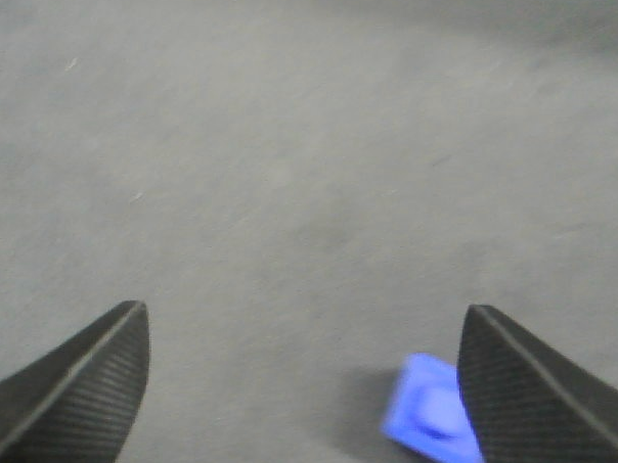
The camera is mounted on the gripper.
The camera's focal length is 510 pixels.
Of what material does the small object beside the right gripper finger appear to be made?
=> It appears to be made of plastic.
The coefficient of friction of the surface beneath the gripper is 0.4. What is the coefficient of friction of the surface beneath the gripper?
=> The coefficient of friction of the surface is 0.4.
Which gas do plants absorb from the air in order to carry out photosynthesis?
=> Plants absorb carbon dioxide.
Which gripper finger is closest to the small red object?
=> The small object is blue rather than red, and it is closest to the right finger.
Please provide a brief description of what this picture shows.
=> The picture shows a plain grey surface with a small, bright blue, block-like object at the lower right, partly hidden by one of two dark gripper fingers.
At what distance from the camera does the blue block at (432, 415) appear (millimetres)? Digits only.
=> 252
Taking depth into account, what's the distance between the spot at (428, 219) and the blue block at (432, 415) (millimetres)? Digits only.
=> 171
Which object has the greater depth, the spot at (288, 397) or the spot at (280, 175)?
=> spot at (280, 175)
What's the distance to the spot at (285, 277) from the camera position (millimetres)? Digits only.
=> 386
